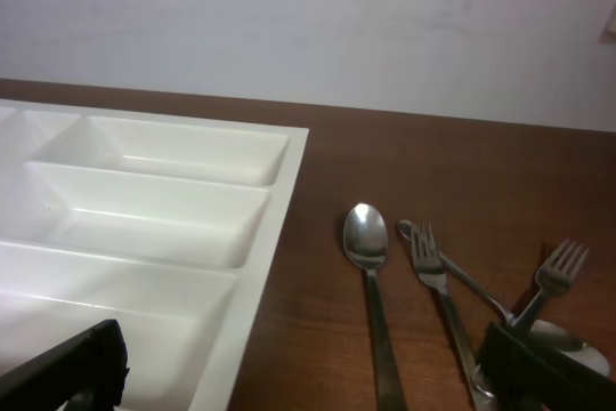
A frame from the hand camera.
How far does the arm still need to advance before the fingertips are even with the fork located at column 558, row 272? 8.0 in
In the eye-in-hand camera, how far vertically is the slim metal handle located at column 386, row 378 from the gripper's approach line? 5.4 in down
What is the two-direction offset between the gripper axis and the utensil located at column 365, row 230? 2.2 in right and 3.5 in down
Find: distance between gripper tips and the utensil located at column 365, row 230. 9.6 in
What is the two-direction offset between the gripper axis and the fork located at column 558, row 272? 8.9 in right and 4.7 in down
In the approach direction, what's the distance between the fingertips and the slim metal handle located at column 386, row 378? 4.1 in
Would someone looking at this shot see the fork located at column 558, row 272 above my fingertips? yes
